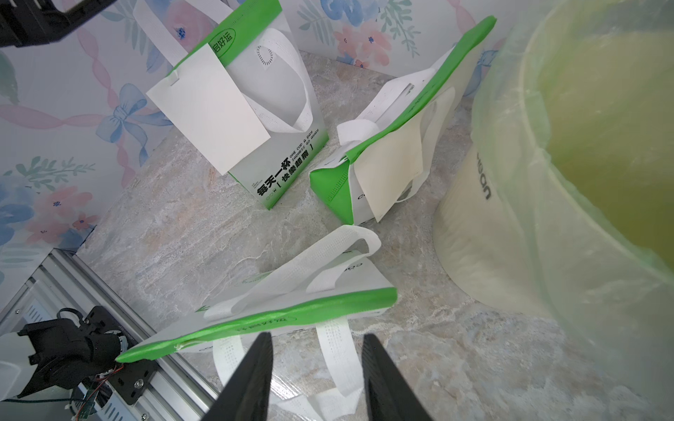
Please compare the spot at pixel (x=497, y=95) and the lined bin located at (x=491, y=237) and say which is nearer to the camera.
the spot at pixel (x=497, y=95)
